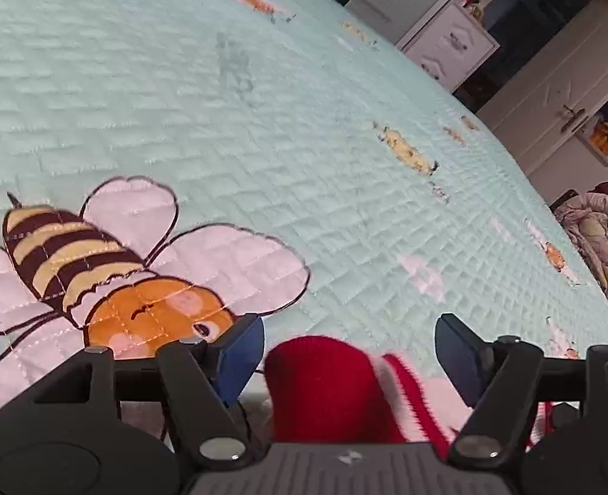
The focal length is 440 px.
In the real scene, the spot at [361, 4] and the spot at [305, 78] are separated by 1749 mm, point to point.
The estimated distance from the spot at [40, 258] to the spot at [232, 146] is 167 mm.
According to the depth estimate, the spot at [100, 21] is 271 mm from the camera.
